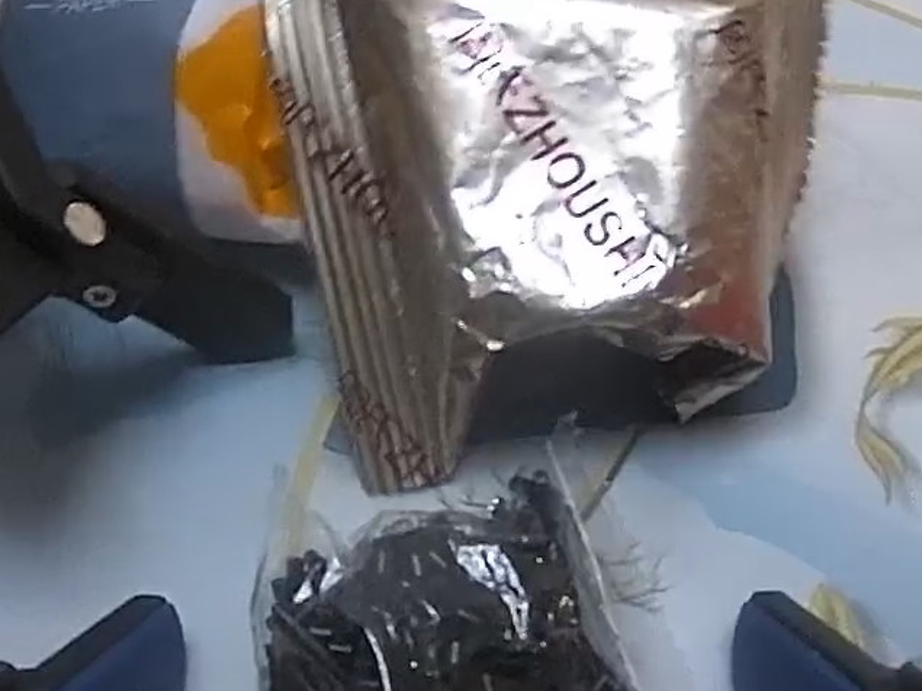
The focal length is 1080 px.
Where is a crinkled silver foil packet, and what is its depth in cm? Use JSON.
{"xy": [516, 160], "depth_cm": 15.6}
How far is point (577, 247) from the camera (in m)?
0.156
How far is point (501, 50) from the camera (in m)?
0.157
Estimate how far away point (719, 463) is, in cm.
18.1
